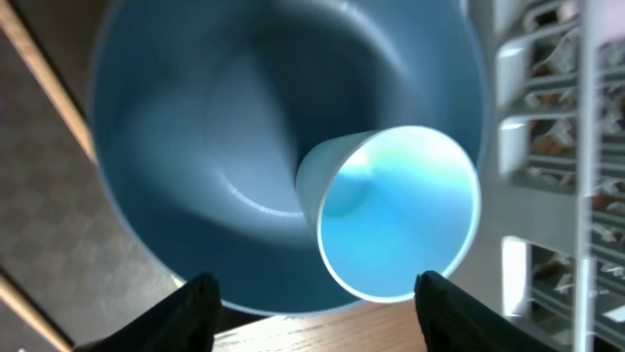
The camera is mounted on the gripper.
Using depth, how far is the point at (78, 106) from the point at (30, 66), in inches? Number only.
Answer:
1.0
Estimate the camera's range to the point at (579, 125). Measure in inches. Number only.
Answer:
5.5
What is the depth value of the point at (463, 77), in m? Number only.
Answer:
0.182
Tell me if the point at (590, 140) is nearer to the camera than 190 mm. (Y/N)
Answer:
Y
